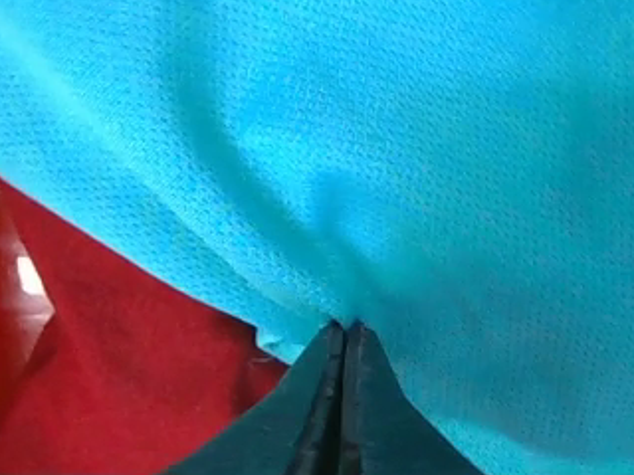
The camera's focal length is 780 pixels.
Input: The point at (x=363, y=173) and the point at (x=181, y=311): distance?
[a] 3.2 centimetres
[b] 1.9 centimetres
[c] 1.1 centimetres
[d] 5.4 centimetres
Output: [d]
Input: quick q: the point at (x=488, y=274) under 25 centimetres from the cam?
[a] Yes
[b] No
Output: [a]
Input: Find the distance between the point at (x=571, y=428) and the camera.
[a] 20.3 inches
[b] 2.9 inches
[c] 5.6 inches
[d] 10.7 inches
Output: [c]
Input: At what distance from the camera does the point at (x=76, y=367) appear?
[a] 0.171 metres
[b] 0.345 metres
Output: [a]
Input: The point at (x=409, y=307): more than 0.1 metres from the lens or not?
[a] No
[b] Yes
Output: [b]
